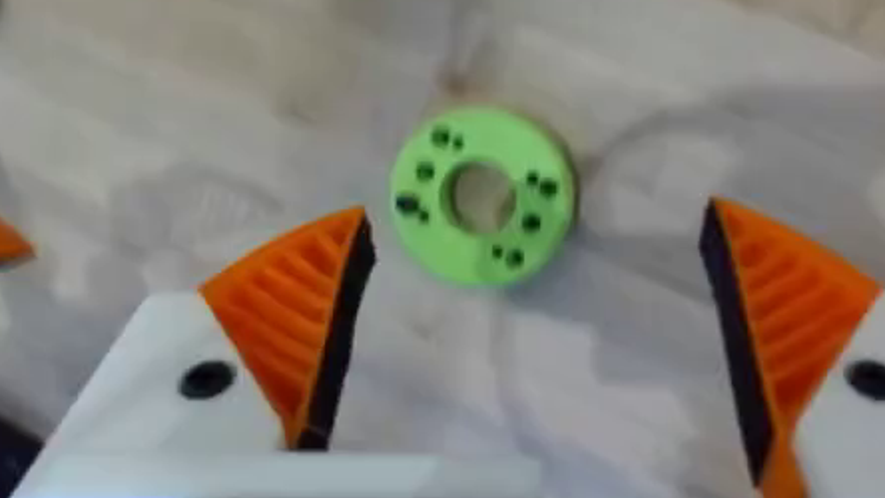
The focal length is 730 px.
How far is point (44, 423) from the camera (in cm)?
41.9
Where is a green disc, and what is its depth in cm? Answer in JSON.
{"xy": [475, 138], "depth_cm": 34.4}
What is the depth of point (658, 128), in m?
0.35
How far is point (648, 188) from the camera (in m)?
0.35
